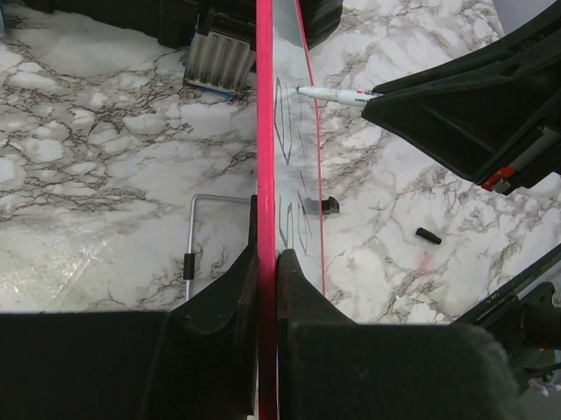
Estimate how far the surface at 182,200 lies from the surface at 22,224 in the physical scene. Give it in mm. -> About 139 mm.
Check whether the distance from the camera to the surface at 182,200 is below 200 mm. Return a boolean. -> False
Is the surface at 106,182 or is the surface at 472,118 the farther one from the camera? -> The surface at 106,182.
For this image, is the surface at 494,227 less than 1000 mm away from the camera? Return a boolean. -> True
